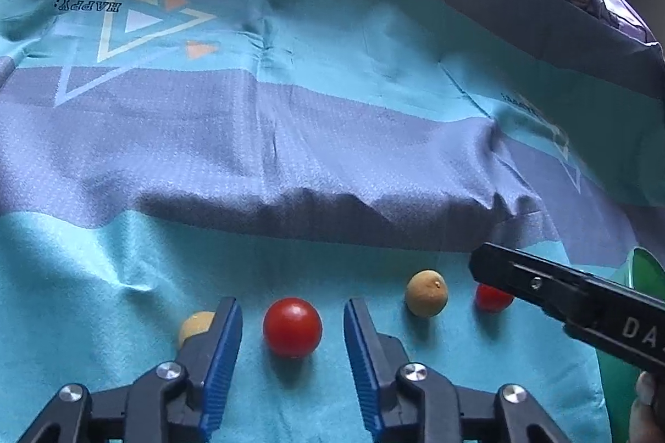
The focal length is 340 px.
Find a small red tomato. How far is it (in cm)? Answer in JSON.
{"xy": [292, 324], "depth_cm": 14.7}
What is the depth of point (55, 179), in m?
0.162
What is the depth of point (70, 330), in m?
0.112
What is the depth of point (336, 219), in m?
0.181
